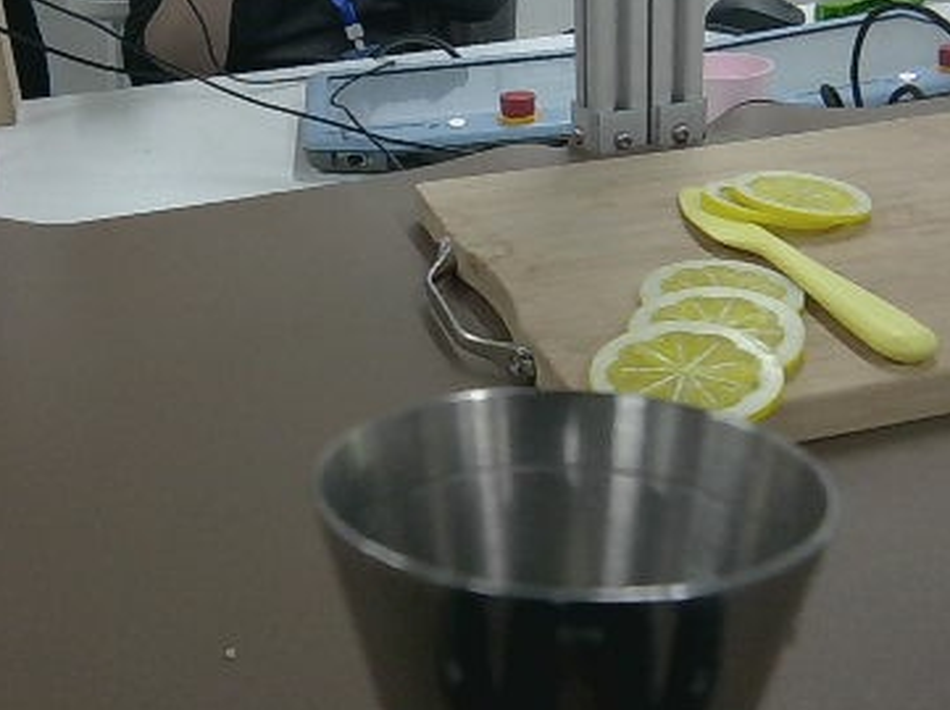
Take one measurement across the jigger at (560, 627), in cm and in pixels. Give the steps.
Real size ≈ 6.0 cm
Opposite edges: (356, 627), (790, 627)
Apparent size = 790 − 356 = 434 px
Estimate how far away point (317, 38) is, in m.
1.533
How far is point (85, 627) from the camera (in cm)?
32.2
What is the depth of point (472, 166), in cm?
62.9
